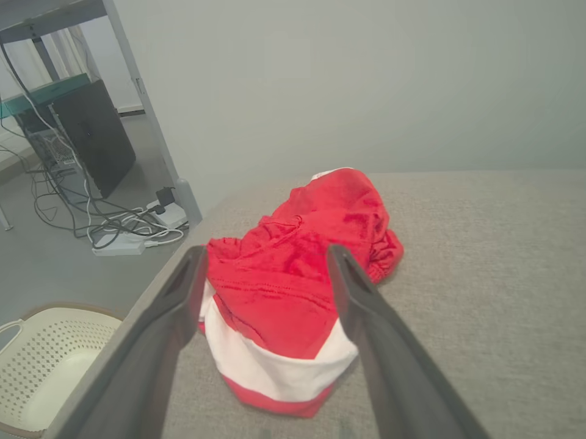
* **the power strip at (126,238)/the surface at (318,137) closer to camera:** the surface at (318,137)
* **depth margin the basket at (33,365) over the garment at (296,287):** 37.9 cm
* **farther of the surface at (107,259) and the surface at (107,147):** the surface at (107,147)
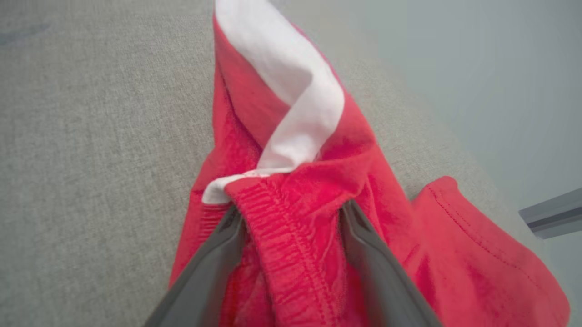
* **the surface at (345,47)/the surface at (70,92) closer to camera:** the surface at (70,92)
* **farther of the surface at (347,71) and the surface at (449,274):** the surface at (347,71)
